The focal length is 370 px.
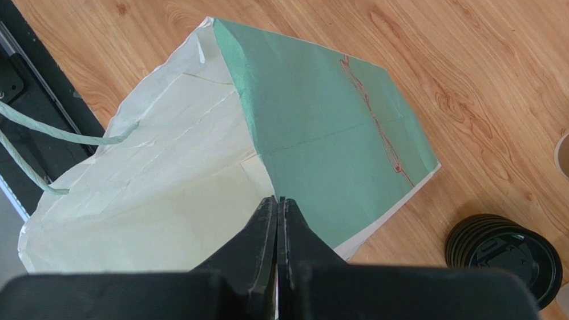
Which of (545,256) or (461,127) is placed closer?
(545,256)

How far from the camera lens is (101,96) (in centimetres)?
48.1

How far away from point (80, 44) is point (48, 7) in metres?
0.069

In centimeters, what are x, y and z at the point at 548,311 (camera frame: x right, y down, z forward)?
(30.9, 17.8, 43.1)

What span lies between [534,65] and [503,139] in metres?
0.091

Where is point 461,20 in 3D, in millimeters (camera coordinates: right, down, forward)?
(208, -164, 435)

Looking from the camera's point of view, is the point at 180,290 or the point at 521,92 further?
the point at 521,92

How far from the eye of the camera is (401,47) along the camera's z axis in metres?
0.442

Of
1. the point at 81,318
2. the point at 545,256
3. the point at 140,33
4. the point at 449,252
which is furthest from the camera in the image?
the point at 140,33

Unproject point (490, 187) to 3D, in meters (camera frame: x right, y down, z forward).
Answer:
(0.242, 0.032, 0.435)

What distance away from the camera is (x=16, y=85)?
0.481m

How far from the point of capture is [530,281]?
0.372m

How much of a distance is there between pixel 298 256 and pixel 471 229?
0.367 metres

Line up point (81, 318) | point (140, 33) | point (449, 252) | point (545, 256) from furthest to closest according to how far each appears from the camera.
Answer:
point (140, 33) → point (449, 252) → point (545, 256) → point (81, 318)

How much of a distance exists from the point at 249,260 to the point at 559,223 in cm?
47.9

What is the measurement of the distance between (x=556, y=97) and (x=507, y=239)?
0.187 m

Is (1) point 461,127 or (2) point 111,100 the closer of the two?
(1) point 461,127

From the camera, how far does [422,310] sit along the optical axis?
3.2cm

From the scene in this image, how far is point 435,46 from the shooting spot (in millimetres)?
438

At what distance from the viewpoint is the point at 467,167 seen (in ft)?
1.436

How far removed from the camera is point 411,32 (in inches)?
17.35

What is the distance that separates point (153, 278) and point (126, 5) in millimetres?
527

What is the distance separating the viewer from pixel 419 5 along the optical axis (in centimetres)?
43.9
